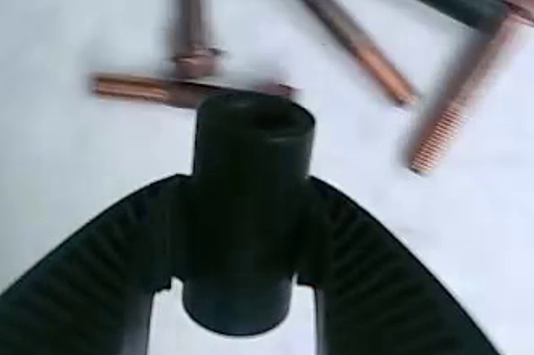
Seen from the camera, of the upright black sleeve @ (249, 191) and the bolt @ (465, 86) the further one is the bolt.
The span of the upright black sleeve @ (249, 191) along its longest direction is 0.043 meters.
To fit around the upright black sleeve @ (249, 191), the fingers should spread 0.022 meters.
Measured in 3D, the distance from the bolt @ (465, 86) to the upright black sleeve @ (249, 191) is 0.155 meters.
